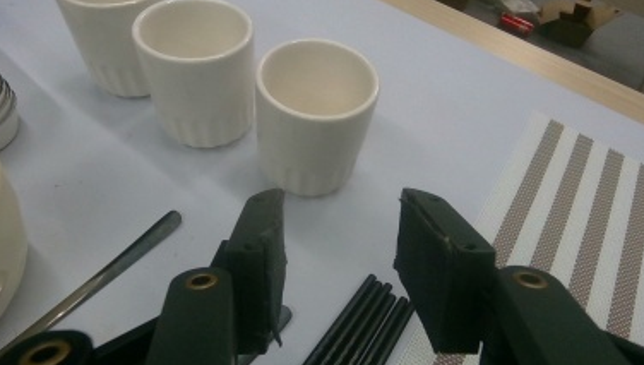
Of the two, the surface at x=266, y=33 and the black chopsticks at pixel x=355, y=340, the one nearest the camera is the black chopsticks at pixel x=355, y=340.
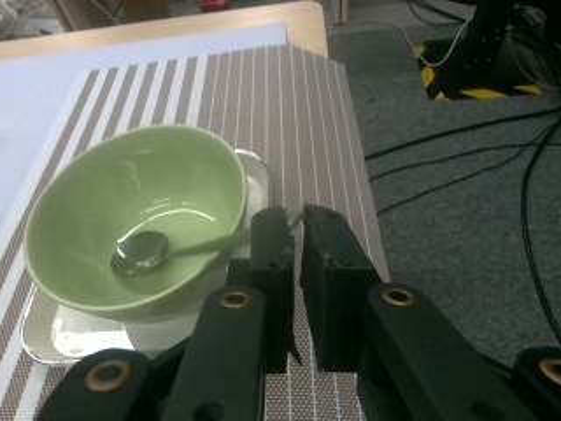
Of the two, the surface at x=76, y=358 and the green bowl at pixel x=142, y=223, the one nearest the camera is the surface at x=76, y=358.
